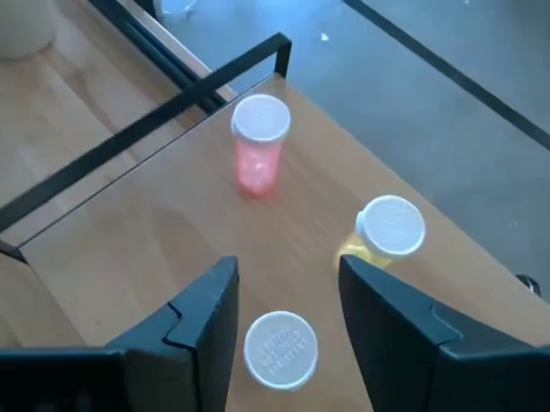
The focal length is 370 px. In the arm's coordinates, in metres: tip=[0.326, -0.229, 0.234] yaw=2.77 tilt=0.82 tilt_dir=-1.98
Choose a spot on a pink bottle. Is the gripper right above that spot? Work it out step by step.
Pink bottle: at (260, 118)
Where the gripper would land: (273, 323)
Offset right in the image ~ -0.009 m
Offset up in the image ~ 0.080 m
Image right, in the arm's axes = (cos(yaw), sin(yaw)) = (cos(2.77), sin(2.77)) = (-0.932, 0.363)
Image up, in the arm's axes = (-sin(yaw), cos(yaw)) = (-0.363, -0.932)
Move = offset right * image right + offset up * image up = -0.009 * (-0.932, 0.363) + 0.080 * (-0.363, -0.932) = (-0.021, -0.078) m
New position = tip + move = (0.326, -0.229) + (-0.021, -0.078) = (0.305, -0.307) m
Length of the move = sqrt((-0.021)**2 + (-0.078)**2) = 0.081 m
Lined up (within 0.02 m)? 0.081 >= 0.02, so no
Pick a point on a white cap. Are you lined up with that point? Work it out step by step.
White cap: at (281, 345)
Where the gripper would land: (273, 323)
Offset right in the image ~ -0.002 m
Offset up in the image ~ -0.018 m
Image right, in the arm's axes = (cos(yaw), sin(yaw)) = (cos(2.77), sin(2.77)) = (-0.932, 0.363)
Image up, in the arm's axes = (-sin(yaw), cos(yaw)) = (-0.363, -0.932)
Move = offset right * image right + offset up * image up = -0.002 * (-0.932, 0.363) + (-0.018) * (-0.363, -0.932) = (0.008, 0.016) m
New position = tip + move = (0.326, -0.229) + (0.008, 0.016) = (0.334, -0.213) m
Length of the move = sqrt(0.008**2 + 0.016**2) = 0.018 m
Lined up (within 0.02 m)? 0.018 < 0.02, so yes
